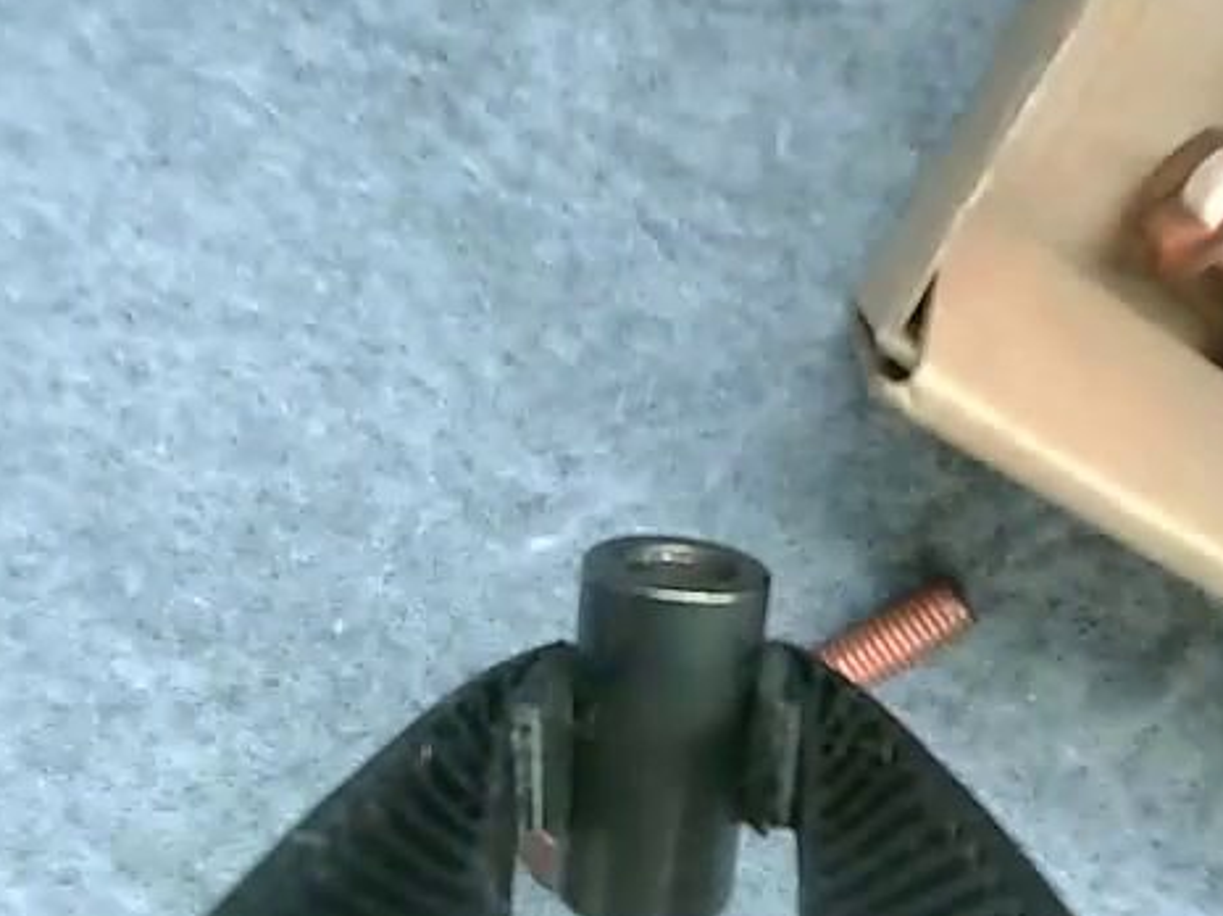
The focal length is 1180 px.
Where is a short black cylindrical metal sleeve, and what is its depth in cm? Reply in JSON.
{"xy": [674, 609], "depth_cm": 10.9}
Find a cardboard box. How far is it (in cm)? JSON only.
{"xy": [1024, 332], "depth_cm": 13.0}
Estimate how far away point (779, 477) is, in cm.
17.2
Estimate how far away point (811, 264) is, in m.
0.164
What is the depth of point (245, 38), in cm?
16.0
